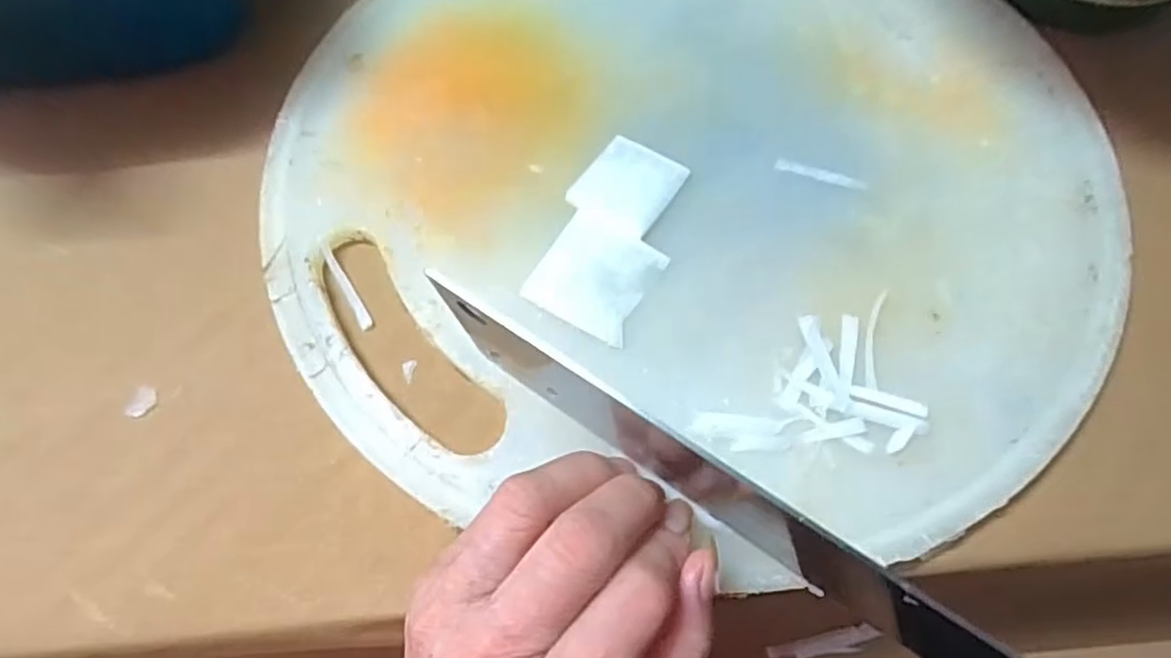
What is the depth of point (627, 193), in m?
0.269
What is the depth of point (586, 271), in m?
0.253
